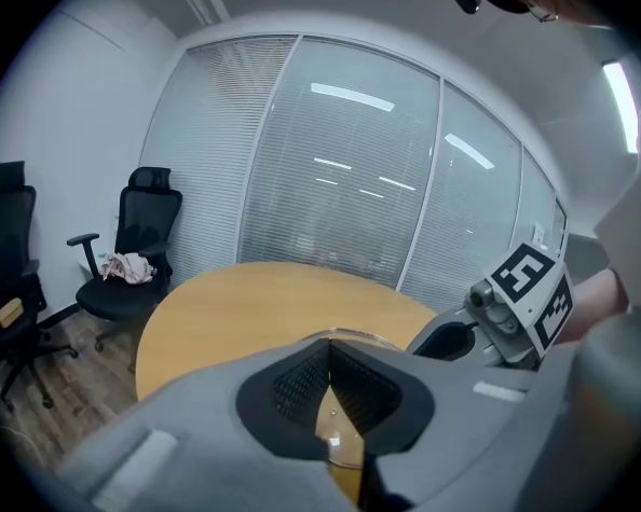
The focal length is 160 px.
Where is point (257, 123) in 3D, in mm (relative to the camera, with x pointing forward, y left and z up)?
(818, 399, 825)

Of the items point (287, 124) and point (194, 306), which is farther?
point (287, 124)

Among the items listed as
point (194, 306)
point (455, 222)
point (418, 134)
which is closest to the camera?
point (194, 306)

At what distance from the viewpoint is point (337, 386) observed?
0.309 ft

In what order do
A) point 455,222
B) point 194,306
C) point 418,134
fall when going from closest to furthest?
1. point 194,306
2. point 418,134
3. point 455,222

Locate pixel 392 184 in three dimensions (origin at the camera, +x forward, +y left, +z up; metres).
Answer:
(0.905, -0.439, 0.443)

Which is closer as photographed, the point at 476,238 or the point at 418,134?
the point at 418,134

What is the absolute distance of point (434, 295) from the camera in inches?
41.90

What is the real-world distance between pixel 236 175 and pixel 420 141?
119.4 centimetres

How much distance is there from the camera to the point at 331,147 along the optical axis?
864 millimetres

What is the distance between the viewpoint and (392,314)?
0.549m

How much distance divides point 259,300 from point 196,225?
0.902m

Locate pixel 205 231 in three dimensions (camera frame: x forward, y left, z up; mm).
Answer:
(970, 773, 168)

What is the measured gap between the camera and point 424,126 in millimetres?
804

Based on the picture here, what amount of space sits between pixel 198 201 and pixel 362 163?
3.554ft

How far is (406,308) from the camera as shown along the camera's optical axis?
0.620m

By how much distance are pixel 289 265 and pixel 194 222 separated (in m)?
0.759

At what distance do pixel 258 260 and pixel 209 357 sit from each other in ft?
2.728

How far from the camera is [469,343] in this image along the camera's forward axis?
0.115 meters

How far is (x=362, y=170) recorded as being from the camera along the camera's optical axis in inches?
35.10

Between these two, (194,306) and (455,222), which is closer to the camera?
(194,306)

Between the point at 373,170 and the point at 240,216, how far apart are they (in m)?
0.854

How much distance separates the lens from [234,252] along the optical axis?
98.3 cm
